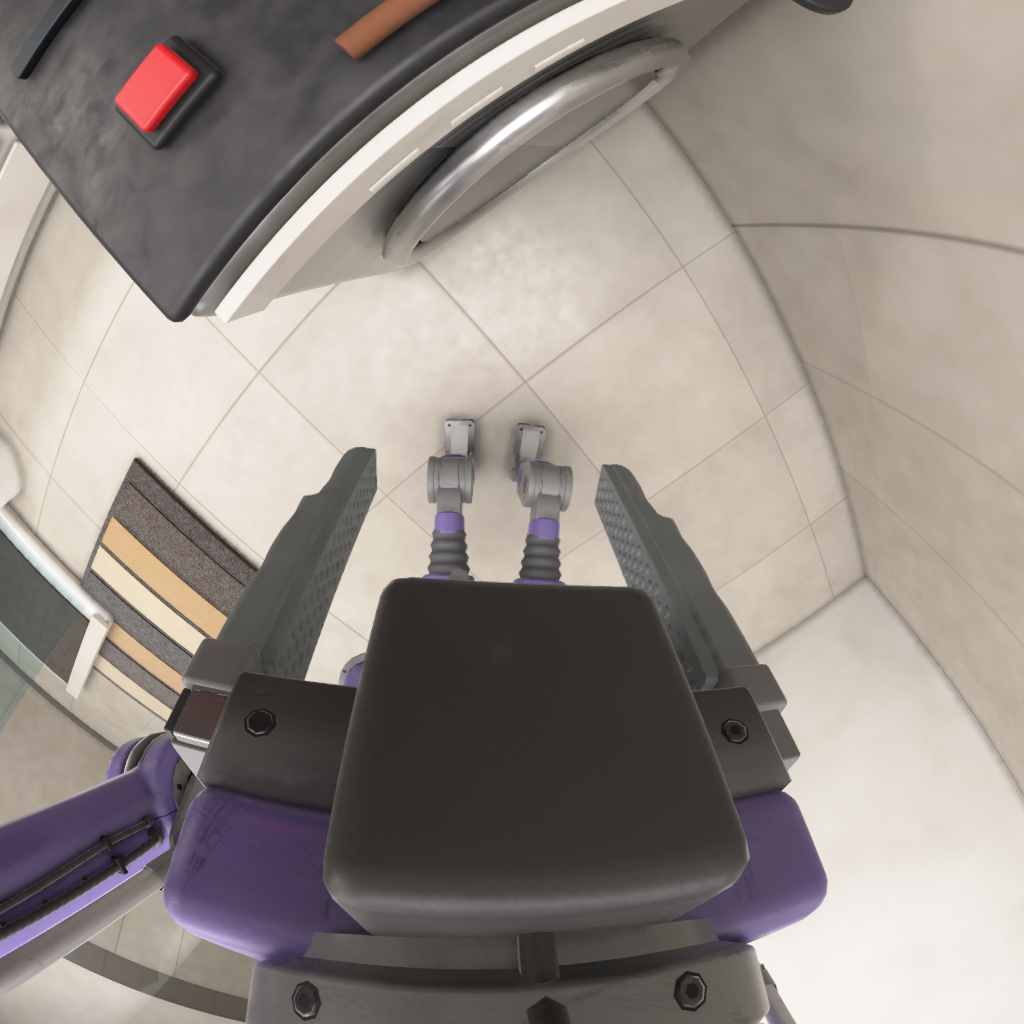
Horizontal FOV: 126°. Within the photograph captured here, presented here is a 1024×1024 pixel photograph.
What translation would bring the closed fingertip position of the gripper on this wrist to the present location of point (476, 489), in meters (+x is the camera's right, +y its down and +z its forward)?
(-0.100, -0.056, 1.252)

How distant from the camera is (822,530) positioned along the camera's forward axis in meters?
1.58

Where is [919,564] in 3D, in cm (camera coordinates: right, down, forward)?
(133.2, 17.2, 111.1)

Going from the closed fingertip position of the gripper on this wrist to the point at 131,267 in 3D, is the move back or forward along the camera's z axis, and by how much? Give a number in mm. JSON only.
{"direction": "forward", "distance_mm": 67}

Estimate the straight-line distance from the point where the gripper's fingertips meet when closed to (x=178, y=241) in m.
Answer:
0.30

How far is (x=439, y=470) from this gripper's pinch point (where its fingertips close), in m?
0.77

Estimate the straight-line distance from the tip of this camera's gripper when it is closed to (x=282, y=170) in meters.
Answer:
0.26

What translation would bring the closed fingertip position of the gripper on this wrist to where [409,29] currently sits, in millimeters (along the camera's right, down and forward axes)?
(-56, -290, 7)

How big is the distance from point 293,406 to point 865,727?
2.33 meters

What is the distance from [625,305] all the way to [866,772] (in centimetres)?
183.8

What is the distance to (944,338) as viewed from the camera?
53.3 centimetres

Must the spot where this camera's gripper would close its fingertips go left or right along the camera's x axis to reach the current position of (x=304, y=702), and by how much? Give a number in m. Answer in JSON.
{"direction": "left", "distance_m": 0.020}

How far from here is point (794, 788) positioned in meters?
1.36

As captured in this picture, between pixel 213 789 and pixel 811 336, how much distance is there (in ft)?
4.70

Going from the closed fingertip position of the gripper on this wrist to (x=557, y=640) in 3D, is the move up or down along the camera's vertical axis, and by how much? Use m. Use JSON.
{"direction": "down", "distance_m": 0.025}

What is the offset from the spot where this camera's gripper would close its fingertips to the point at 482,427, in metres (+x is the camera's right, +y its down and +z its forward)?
(-0.076, -0.228, 1.149)

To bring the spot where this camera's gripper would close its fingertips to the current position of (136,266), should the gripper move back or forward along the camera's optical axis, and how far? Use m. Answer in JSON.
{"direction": "forward", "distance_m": 0.068}

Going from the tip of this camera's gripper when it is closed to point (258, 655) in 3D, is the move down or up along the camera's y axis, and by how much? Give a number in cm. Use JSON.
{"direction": "down", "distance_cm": 3.9}

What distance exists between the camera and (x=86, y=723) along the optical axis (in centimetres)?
228.0

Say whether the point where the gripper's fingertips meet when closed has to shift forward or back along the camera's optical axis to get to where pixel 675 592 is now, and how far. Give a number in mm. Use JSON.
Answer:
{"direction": "back", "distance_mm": 63}
